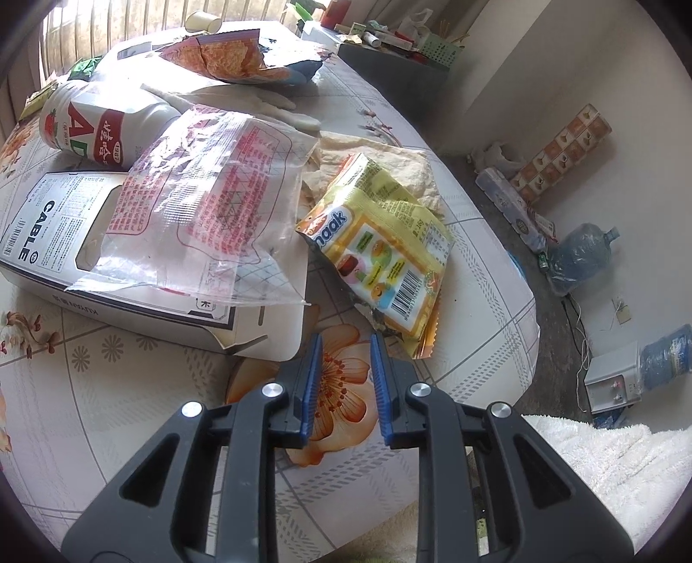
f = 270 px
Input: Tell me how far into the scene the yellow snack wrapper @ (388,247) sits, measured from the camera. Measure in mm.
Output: About 143 mm
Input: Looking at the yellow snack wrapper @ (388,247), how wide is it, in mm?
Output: About 88 mm
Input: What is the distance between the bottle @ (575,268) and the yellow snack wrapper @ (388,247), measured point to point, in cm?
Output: About 140.2 cm
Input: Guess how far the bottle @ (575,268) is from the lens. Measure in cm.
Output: About 97.7 cm
